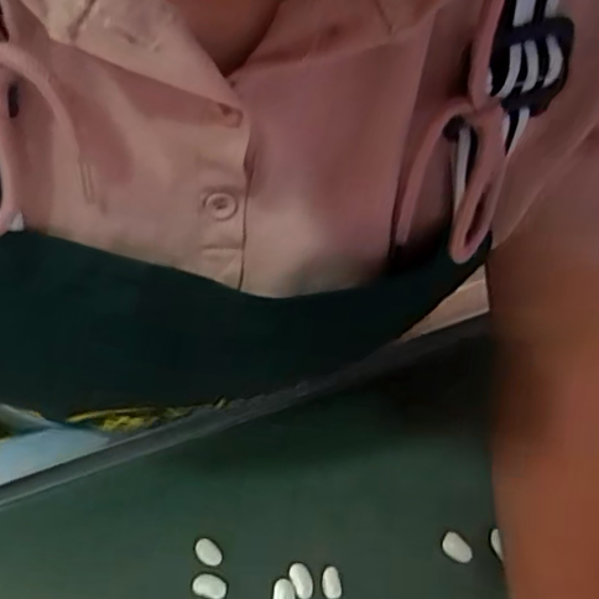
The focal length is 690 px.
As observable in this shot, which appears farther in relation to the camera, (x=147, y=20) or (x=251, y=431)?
(x=251, y=431)

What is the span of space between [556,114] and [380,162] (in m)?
0.071

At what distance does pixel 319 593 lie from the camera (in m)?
0.447

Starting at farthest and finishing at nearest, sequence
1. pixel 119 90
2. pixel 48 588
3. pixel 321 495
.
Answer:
pixel 321 495 → pixel 48 588 → pixel 119 90

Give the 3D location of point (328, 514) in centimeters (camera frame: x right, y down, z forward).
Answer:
(1.9, 14.1, 46.1)

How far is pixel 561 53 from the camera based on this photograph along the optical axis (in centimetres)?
23.9

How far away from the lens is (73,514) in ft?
1.437

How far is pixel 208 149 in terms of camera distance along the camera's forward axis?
0.756 feet

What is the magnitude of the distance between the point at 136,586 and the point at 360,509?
0.151m

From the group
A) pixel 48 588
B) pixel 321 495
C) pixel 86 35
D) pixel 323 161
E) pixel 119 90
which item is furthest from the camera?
pixel 321 495

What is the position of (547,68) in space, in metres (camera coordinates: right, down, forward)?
(0.085, -0.079, 0.241)

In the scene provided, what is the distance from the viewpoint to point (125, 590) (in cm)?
42.7

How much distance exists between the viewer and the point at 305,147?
0.808 ft

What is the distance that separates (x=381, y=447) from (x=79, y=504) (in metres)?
0.201

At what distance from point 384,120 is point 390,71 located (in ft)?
0.053

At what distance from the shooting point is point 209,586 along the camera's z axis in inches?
17.24

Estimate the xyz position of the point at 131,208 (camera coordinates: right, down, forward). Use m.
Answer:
(-0.060, -0.032, 0.244)

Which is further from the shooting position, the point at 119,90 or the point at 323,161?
the point at 323,161

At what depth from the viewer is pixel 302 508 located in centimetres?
46.1

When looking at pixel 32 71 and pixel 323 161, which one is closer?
pixel 32 71

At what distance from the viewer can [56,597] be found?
0.419 m

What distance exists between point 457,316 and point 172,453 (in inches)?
8.25

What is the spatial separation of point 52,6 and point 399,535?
1.288 ft
